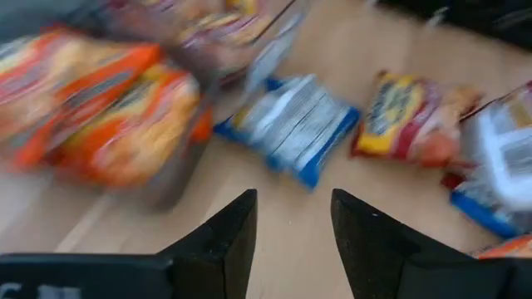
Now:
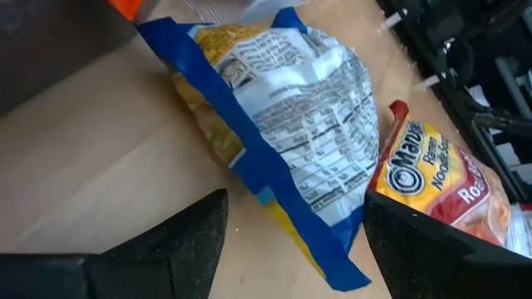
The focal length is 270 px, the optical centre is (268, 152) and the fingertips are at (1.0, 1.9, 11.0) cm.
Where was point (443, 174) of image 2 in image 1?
[402, 112]
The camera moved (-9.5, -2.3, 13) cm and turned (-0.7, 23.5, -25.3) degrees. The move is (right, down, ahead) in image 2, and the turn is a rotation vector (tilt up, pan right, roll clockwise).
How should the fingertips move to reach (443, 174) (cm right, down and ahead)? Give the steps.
In image 1: (402, 112)
Lens distortion: small
With the camera's turn undone = (402, 112) rotated by (0.7, -23.5, 25.3) degrees = (289, 145)
Disparity in x = 289 - 443 = -154 px
Pixels from centre = 289 - 268 = 21 px
Depth = (focal length * move right - pixels from centre * move ahead) / disparity = (270 * (-9.5) - 21 * 13) / (-154) = (-2565 - 273) / (-154) = -2838 / (-154) = 18.4 cm
Right of the camera ~ 12.1 cm
Down from the camera ~ 1.6 cm
Offset = (right, down, depth) - fingertips = (12.1, 1.6, 18.4) - (1.0, 1.9, 11.0) = (11.1, -0.3, 7.4) cm
Would the fingertips close on that exact spot? no
